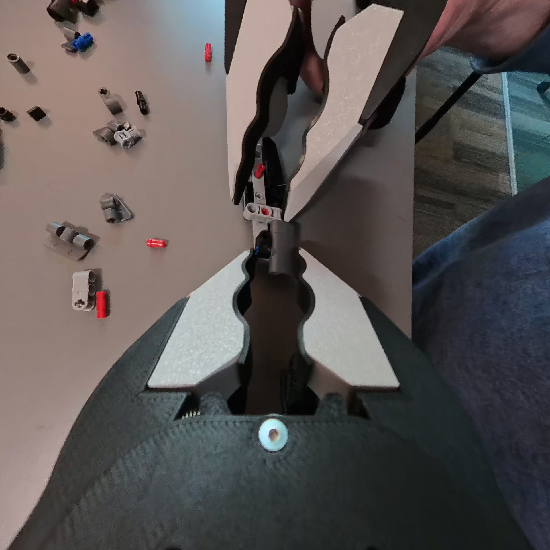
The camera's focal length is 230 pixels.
Next: depth of the spot at (289, 53) minus depth of the spot at (244, 378). Round it. Answer: 0.04 meters
Next: depth of the spot at (71, 33) minus depth of the spot at (118, 267). Round it. Answer: 0.02 meters
Next: depth of the spot at (438, 305) minus depth of the spot at (423, 40). Round it. Answer: 0.07 meters
What's the camera's distance to the spot at (197, 271)? Round it. Answer: 0.15 meters
How much is the distance from the spot at (423, 40) to the spot at (118, 267)? Round it. Answer: 0.19 meters
